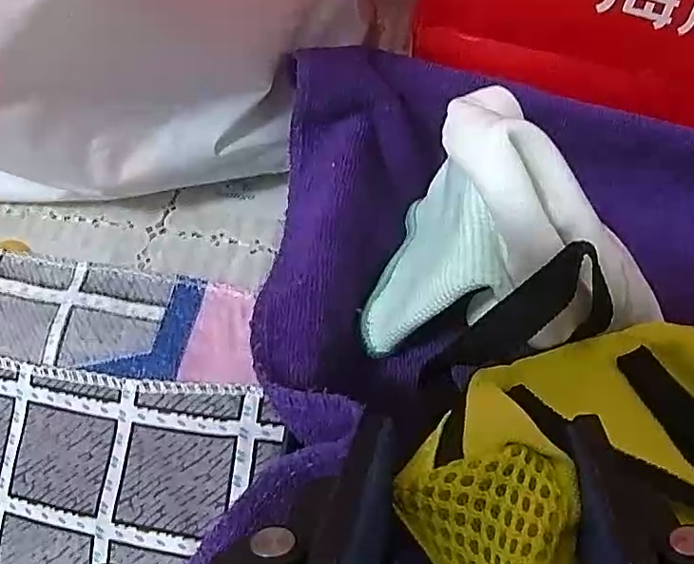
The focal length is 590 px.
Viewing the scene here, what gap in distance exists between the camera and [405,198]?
0.685ft

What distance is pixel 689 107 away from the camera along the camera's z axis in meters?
0.207

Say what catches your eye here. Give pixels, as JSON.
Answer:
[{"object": "yellow mesh pouch", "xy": [509, 534]}]

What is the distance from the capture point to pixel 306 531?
8.3 cm

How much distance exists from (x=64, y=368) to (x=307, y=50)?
13.8cm

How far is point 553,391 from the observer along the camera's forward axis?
0.127 m

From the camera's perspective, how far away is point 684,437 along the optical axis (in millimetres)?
118

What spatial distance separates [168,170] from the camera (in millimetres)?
201

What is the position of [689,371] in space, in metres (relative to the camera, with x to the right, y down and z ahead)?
(0.085, 0.023, 0.127)

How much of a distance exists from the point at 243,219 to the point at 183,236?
0.025 meters

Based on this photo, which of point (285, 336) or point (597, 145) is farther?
point (597, 145)

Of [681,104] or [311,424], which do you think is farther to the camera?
[681,104]

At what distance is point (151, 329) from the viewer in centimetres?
19.7

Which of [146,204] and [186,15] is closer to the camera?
[186,15]

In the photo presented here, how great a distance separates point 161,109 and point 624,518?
0.571 ft

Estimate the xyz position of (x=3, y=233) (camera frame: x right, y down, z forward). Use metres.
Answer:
(-0.146, -0.020, 0.215)

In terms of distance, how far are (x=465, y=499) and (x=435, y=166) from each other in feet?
0.483

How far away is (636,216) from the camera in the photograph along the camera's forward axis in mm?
219
